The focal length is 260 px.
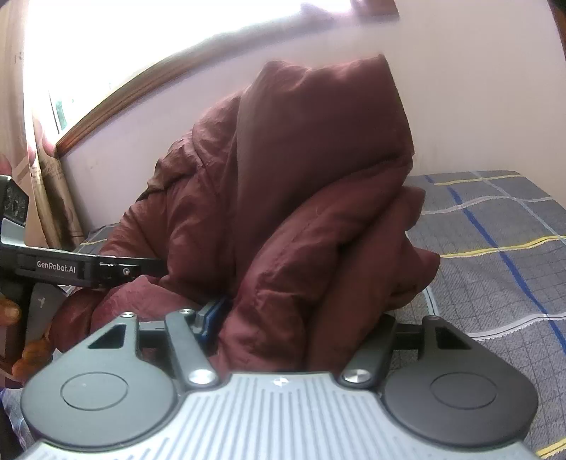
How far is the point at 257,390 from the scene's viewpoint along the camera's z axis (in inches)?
2.05

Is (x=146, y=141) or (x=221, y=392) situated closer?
(x=221, y=392)

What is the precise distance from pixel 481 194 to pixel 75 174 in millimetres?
1203

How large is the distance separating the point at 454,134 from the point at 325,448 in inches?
25.13

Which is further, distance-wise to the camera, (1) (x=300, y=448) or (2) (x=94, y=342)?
(2) (x=94, y=342)

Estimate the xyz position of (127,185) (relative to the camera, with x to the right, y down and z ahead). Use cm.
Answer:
(-47.2, -17.9, 76.0)

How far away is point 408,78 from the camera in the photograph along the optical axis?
41.3cm

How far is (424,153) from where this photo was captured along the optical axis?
1.600 feet

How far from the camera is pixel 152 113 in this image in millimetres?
602

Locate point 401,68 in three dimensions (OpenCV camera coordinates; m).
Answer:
(0.279, -0.361, 0.405)

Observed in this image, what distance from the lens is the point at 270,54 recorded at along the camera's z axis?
0.465 m

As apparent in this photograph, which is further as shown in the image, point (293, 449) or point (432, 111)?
point (432, 111)

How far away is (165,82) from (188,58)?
9.1 centimetres

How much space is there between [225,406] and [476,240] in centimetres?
40.3

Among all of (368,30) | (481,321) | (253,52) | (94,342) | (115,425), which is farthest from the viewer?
(253,52)

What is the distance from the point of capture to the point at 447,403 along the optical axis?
0.038 meters

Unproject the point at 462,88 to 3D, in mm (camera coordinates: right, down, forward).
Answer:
(428, -334, 378)

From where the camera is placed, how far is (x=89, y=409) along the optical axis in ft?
0.119

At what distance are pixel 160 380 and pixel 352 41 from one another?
605mm

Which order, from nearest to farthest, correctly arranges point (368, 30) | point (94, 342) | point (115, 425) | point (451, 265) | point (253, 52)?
point (115, 425) → point (94, 342) → point (451, 265) → point (368, 30) → point (253, 52)

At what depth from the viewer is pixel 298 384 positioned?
54 millimetres

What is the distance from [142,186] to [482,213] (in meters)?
0.885

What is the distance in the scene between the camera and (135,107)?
1.969ft
